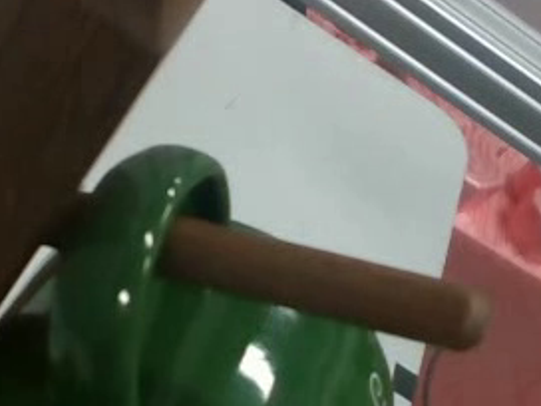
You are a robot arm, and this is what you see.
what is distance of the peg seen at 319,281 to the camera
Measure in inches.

6.7 inches

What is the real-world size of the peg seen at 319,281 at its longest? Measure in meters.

0.048 meters

